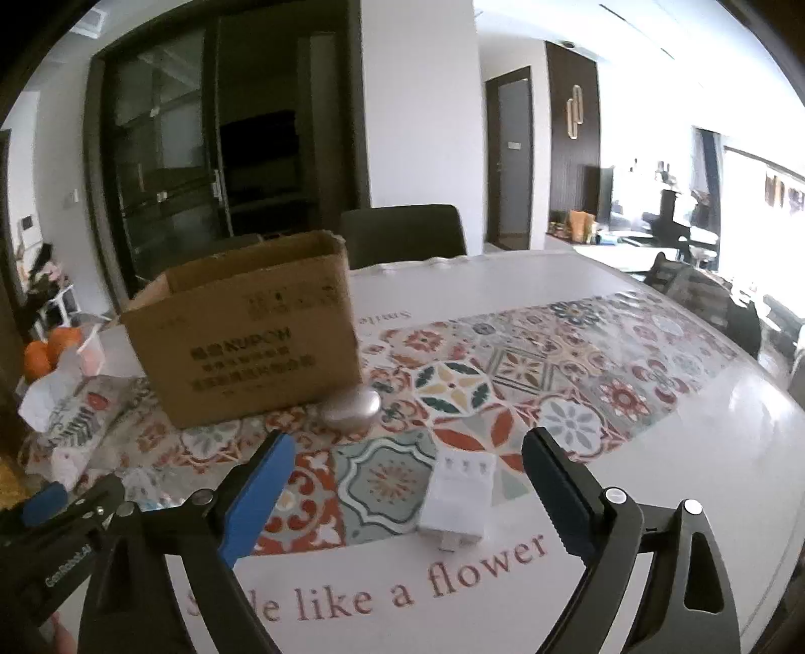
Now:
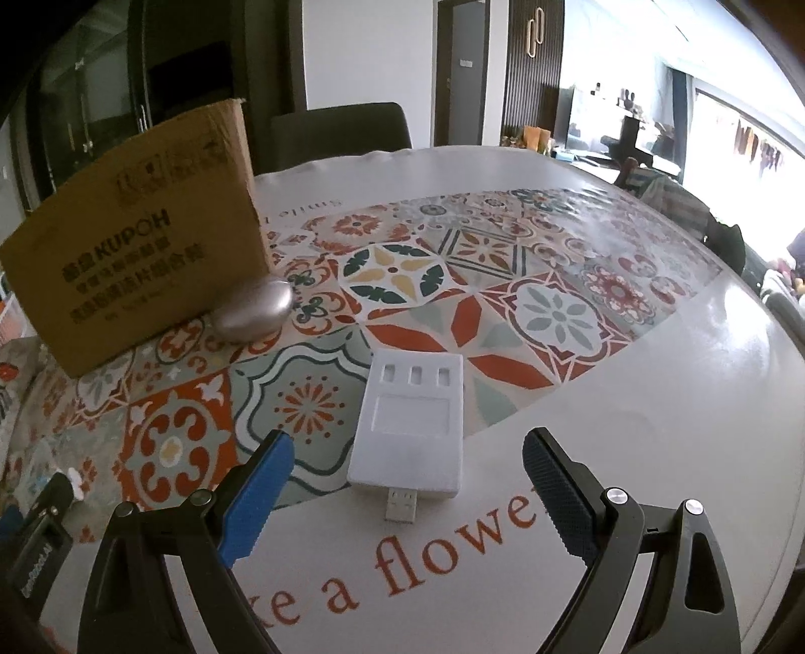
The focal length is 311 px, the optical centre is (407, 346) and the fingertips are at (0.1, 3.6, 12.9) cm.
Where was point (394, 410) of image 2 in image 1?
[449, 487]
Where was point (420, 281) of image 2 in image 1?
[471, 396]
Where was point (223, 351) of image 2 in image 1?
[325, 435]
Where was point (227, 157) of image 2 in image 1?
[339, 299]
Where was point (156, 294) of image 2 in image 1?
[270, 384]
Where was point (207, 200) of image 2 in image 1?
[321, 327]
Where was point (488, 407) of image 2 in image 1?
[509, 488]
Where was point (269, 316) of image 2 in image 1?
[365, 418]
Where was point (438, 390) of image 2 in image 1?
[478, 476]
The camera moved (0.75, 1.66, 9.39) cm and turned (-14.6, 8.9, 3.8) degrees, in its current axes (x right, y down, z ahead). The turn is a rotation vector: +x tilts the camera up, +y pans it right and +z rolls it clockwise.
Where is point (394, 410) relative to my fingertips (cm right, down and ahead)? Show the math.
Match in image 1: (449, 487)
Lens distortion: too large to triangulate
Depth ≈ 14.2 cm
Right of the camera = (x - centre x) * depth / focal length = (394 - 407) * 14.2 / 311 = -0.6 cm
Down from the camera = (y - centre y) * depth / focal length = (410 - 346) * 14.2 / 311 = 2.9 cm
From the fingertips = (right, down, depth) - fingertips = (-0.6, 2.9, 14.2) - (0.1, 3.6, 12.9) = (-0.7, -0.7, 1.3) cm
Between the fingers? maybe
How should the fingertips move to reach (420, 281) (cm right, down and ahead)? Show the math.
Match in image 1: (471, 396)
Lens distortion: too large to triangulate
Depth ≈ 23.5 cm
Right of the camera = (x - centre x) * depth / focal length = (420 - 407) * 23.5 / 311 = 1.0 cm
Down from the camera = (y - centre y) * depth / focal length = (281 - 346) * 23.5 / 311 = -4.9 cm
From the fingertips = (right, down, depth) - fingertips = (1.0, -4.9, 23.5) - (0.1, 3.6, 12.9) = (0.9, -8.5, 10.6) cm
Between the fingers? no
